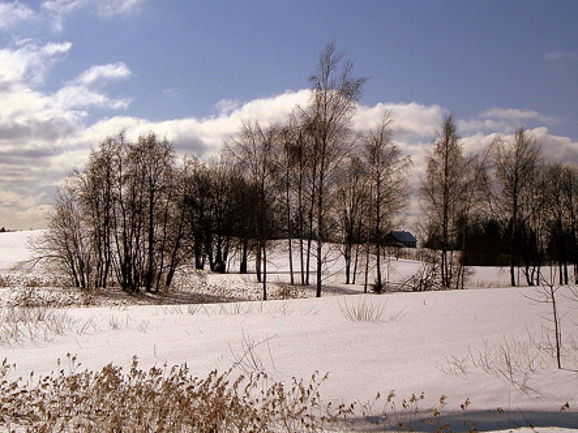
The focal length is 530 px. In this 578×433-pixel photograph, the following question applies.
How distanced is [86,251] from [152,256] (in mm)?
5487

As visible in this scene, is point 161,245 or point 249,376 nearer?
point 249,376

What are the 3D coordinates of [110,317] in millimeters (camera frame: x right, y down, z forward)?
(-3987, 2262, 11759)

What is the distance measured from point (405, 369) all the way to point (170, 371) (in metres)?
3.27

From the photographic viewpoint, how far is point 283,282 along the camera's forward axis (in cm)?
3266

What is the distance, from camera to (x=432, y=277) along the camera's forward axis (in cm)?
2772

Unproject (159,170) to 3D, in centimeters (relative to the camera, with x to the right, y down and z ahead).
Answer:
(-743, -261, 3096)

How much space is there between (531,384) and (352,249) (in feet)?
112

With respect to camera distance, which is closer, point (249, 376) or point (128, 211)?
point (249, 376)

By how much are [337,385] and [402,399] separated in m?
0.89

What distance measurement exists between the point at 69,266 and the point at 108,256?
15.1 ft

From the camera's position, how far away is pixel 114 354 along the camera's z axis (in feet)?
27.3

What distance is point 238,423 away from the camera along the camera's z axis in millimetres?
5747

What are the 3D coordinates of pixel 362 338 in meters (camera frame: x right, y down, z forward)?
(1.20, 2.01, 8.66)

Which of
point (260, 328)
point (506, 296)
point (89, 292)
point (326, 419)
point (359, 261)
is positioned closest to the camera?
point (326, 419)

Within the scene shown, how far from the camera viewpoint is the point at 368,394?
6.46m

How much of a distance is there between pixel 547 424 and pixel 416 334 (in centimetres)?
310

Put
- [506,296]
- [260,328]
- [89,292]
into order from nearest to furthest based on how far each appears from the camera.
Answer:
[260,328] < [506,296] < [89,292]

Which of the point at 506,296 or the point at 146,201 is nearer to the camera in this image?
the point at 506,296

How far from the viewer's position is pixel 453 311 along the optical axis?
10569 mm

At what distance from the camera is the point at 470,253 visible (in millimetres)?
46086

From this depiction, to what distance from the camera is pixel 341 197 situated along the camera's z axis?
98.4 ft

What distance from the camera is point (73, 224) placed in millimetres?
32386
